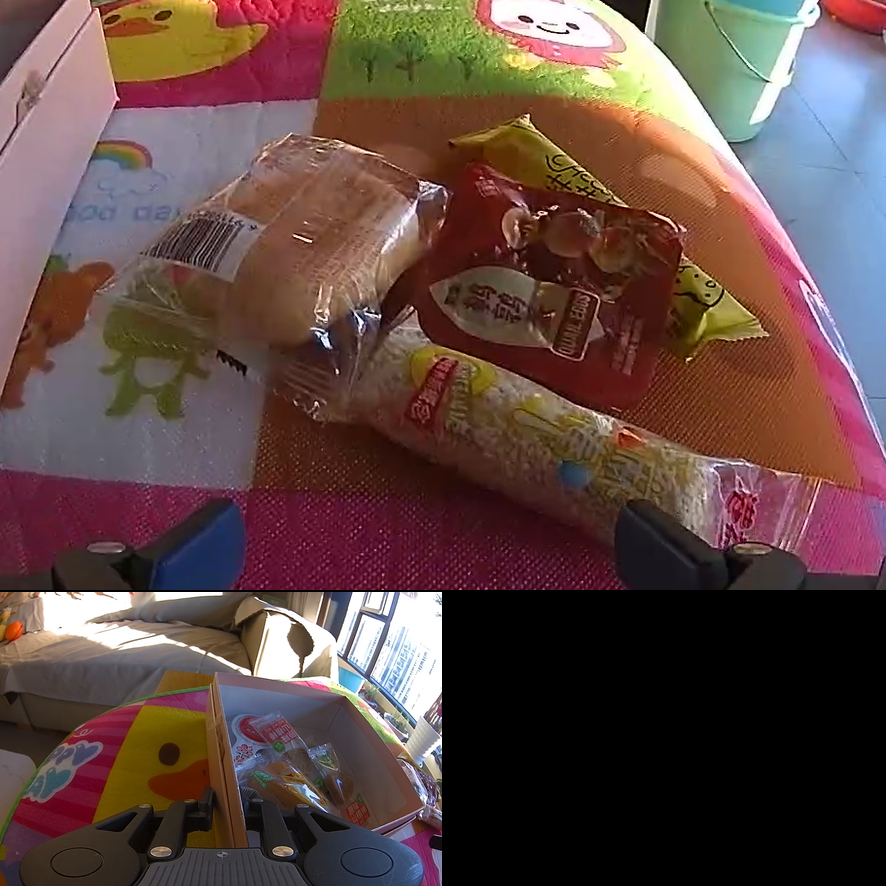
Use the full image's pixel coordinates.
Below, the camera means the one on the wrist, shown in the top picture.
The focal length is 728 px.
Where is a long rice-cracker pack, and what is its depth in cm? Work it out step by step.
Location: (564, 450)
Edges: (564, 523), (606, 416)
Size in pixels = √((606 − 564)² + (523 − 416)²) = 115 px
Real size ≈ 2.8 cm
Distance from the camera = focal length × real size ÷ size in pixels = 728 × 2.8 ÷ 115 = 17.7 cm
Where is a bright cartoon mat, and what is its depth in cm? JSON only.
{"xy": [437, 557], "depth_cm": 17.7}
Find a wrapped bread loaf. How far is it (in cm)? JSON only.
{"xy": [301, 246], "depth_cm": 19.6}
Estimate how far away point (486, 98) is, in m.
0.319
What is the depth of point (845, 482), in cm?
20.1
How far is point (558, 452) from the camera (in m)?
0.170
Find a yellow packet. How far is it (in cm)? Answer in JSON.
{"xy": [545, 158], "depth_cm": 25.5}
